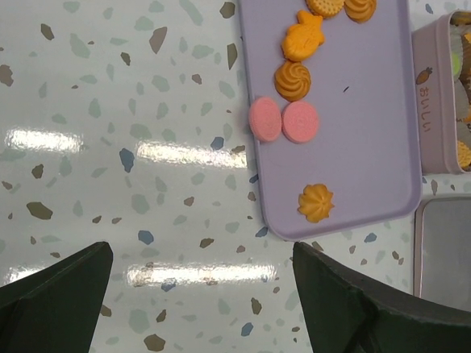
To be level with the smooth lilac tray at (362, 153), the gripper must still advance 20.3 centimetres.
Laterally, the smooth lilac tray at (362, 153) lies away from the gripper tips by 18.1 centimetres to the right.
